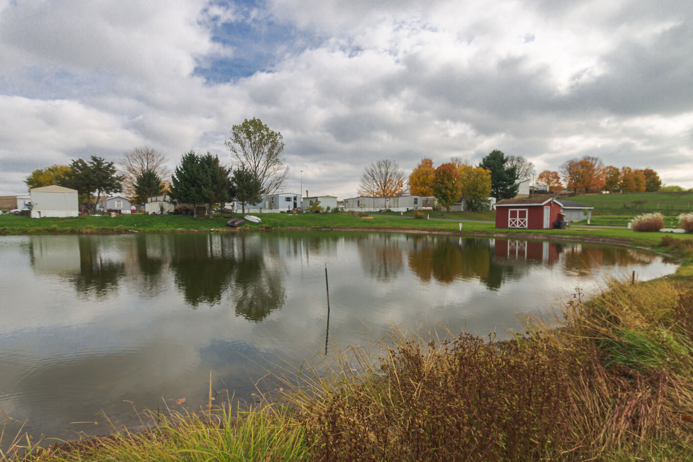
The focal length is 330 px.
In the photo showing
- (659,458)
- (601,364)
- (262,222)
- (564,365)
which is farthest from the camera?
(262,222)

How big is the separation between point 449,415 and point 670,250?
2689 centimetres

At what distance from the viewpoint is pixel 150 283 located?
13523mm

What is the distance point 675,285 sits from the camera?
8906 millimetres

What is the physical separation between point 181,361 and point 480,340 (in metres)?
6.00

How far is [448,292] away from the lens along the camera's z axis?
1189cm

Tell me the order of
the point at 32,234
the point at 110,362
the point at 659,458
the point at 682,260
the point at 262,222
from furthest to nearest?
the point at 262,222
the point at 32,234
the point at 682,260
the point at 110,362
the point at 659,458

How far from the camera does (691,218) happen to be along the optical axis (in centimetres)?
2841

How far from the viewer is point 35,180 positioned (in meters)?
67.8

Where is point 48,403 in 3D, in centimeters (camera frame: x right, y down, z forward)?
(-479, 278, 536)

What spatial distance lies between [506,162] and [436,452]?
8116 cm

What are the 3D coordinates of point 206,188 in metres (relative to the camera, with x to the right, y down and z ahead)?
(-18.31, -5.58, 43.62)

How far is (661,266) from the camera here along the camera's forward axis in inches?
656

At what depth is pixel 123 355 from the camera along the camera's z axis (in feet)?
23.2

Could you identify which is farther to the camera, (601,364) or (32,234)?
(32,234)

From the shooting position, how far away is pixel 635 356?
15.3ft

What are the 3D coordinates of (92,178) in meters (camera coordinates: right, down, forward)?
(-35.63, -7.30, 46.72)

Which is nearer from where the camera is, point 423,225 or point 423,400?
point 423,400

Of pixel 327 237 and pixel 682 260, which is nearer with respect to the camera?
pixel 682 260

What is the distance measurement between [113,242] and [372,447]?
32147 millimetres

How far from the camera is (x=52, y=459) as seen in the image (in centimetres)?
337

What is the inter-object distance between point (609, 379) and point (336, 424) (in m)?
3.39

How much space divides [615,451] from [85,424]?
6.48 m
